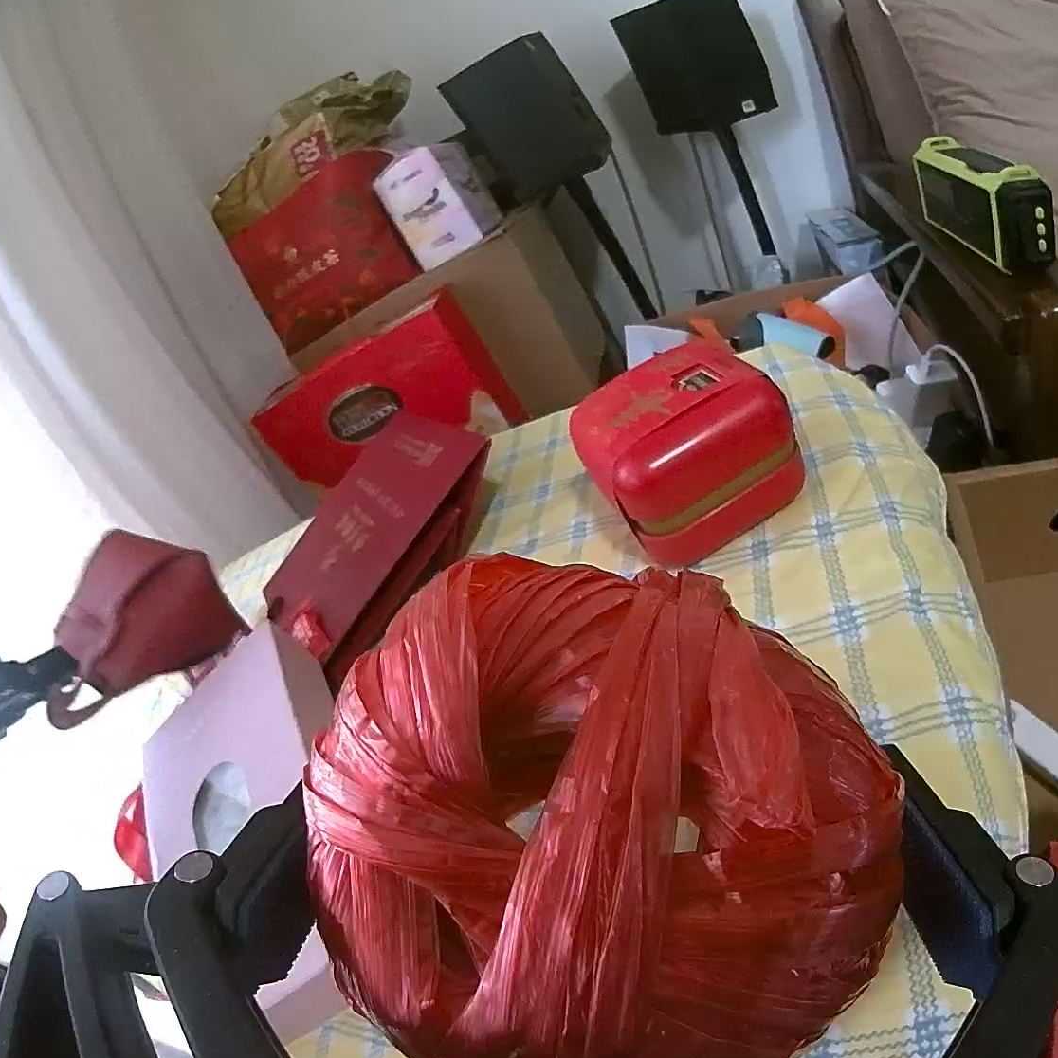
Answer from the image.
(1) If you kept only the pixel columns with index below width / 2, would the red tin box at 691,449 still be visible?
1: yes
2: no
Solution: 2
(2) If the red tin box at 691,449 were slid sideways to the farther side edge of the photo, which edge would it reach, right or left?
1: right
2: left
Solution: 2
